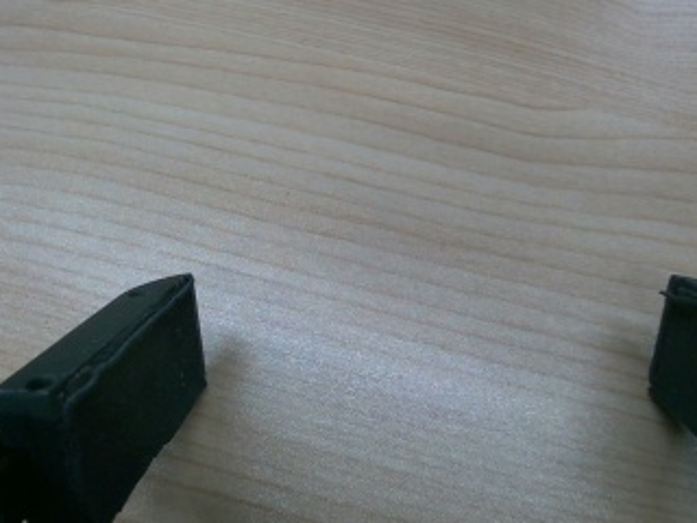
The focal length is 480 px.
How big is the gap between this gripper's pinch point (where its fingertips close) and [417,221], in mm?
16

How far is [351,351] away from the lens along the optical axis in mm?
99

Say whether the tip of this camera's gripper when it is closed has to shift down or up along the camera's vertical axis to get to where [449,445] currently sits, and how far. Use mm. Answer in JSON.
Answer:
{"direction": "down", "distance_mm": 29}

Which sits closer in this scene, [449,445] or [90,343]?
[90,343]

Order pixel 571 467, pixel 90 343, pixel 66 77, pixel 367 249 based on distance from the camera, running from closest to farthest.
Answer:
pixel 90 343
pixel 571 467
pixel 367 249
pixel 66 77

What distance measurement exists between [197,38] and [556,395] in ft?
0.453

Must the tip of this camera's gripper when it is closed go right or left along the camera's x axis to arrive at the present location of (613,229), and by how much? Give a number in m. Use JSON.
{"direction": "right", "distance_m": 0.045}

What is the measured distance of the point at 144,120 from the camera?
0.131 meters

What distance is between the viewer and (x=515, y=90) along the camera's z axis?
0.418 feet

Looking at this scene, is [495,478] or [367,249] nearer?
[495,478]

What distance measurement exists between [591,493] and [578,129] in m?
0.087

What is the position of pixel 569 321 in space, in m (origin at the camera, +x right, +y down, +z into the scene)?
(0.048, 0.013, 0.099)

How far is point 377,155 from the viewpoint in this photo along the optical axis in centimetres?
12.1

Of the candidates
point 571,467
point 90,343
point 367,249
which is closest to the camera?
point 90,343

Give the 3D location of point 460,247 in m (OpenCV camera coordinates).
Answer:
(0.026, -0.003, 0.108)

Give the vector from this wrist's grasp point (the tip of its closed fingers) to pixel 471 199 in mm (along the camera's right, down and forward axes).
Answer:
(12, -22, 2)

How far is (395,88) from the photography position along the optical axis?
0.130m

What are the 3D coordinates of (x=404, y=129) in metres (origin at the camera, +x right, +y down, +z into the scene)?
(0.015, -0.035, 0.124)

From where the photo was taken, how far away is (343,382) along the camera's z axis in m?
0.097

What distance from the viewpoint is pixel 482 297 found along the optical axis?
102mm

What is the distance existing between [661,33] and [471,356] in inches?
4.60

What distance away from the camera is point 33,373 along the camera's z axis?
0.182 ft

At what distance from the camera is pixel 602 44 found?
0.436 ft

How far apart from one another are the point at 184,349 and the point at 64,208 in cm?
6.7

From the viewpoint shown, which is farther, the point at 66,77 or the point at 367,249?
the point at 66,77

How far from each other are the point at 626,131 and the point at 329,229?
0.082 meters
